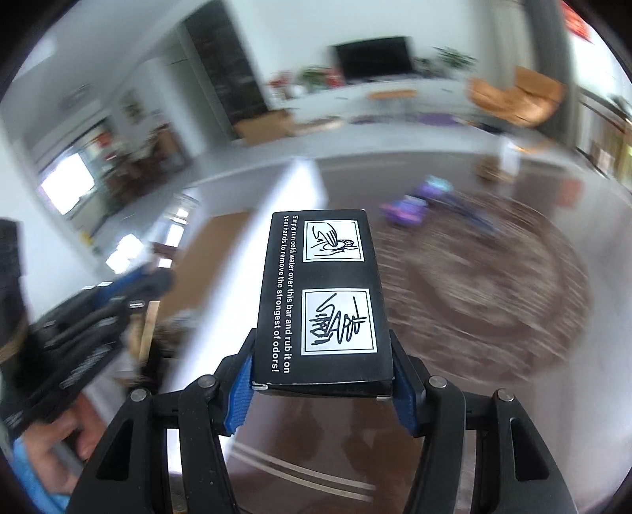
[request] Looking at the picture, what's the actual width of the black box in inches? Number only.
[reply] 2.2
